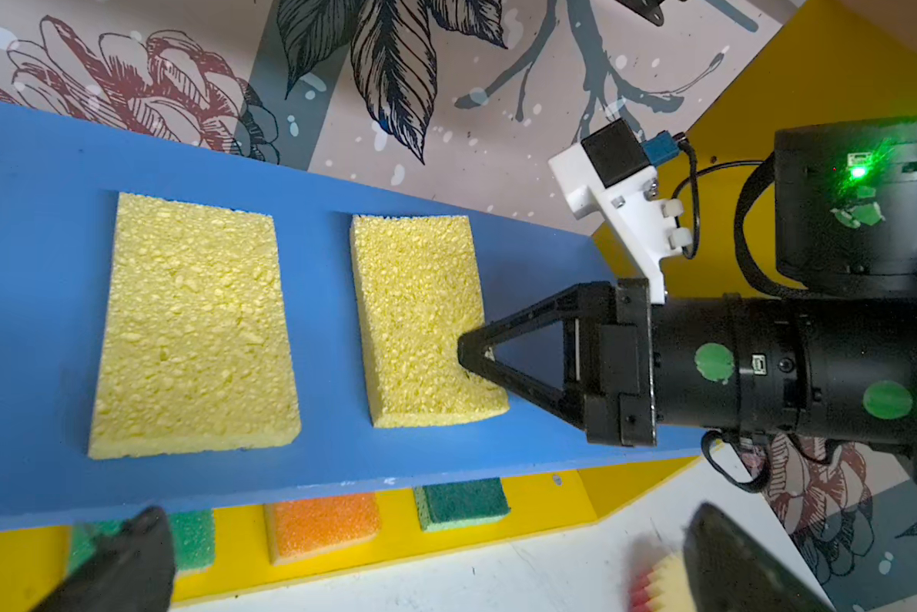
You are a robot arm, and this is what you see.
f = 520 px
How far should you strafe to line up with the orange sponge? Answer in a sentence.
To be in line with the orange sponge, the fingertips should slide 62 millimeters to the left.

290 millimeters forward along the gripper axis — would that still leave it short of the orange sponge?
nope

